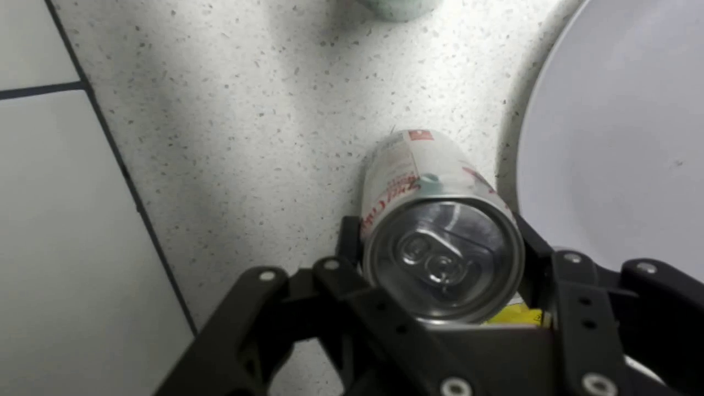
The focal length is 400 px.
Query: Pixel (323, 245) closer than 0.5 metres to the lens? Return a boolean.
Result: True
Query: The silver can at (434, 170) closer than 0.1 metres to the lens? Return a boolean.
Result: False
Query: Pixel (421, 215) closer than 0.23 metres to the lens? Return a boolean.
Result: True
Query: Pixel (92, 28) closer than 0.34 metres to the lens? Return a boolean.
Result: True
